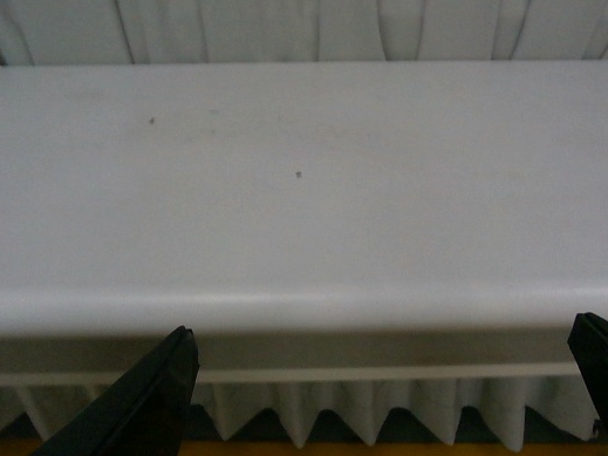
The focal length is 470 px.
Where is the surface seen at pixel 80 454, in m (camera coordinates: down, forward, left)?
(0.032, 0.067, 0.032)

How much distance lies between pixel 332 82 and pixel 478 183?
0.26m

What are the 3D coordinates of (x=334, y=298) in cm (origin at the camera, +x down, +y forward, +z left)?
(3.8, 25.2, -1.7)

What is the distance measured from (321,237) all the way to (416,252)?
0.201 feet

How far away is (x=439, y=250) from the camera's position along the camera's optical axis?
0.29 meters

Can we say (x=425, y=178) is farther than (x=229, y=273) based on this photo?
Yes

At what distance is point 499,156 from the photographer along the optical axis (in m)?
0.39

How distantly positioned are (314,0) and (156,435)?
550 millimetres

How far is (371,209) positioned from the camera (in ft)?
1.08

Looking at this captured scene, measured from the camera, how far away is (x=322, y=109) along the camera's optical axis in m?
0.48

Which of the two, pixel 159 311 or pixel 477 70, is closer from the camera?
pixel 159 311

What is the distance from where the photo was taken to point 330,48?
55.7 cm

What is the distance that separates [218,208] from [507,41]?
0.44m

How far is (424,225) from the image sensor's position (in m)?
0.31

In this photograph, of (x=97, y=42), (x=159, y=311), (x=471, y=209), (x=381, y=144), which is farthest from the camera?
(x=97, y=42)

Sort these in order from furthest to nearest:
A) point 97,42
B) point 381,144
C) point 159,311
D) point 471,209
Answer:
point 97,42 → point 381,144 → point 471,209 → point 159,311

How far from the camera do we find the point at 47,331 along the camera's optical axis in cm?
25.8

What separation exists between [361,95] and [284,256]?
287 millimetres

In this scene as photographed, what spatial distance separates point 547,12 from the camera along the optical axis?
0.52 metres

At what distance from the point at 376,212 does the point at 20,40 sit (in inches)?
20.04

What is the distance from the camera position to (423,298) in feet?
0.82

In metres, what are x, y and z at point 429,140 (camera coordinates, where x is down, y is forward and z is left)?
(-0.079, 0.416, -0.113)

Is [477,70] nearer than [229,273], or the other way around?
[229,273]
